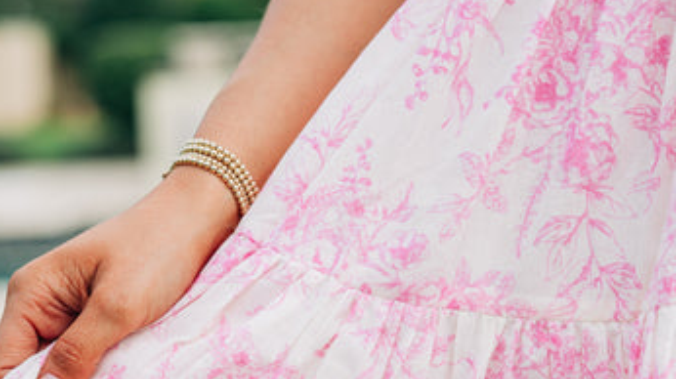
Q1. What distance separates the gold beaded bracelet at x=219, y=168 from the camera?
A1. 1.55 m

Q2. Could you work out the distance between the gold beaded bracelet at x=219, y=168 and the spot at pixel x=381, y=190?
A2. 0.12 m

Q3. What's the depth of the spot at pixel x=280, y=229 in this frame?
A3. 1.51 m

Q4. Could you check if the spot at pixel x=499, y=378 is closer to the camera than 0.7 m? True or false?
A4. False

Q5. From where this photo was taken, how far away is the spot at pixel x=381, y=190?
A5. 1.51 m

